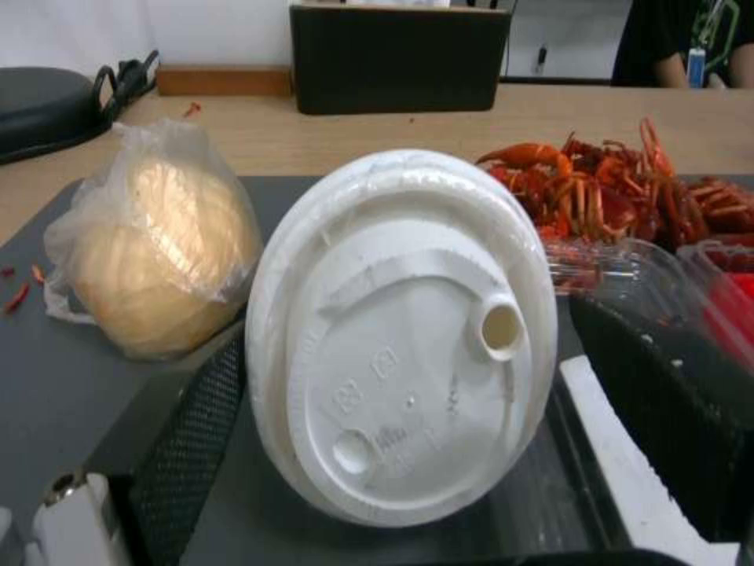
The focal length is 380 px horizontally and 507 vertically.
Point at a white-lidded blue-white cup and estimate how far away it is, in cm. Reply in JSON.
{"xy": [401, 338], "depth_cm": 9.1}
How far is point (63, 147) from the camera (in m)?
0.32
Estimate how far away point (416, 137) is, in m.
0.37
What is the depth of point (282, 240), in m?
0.10
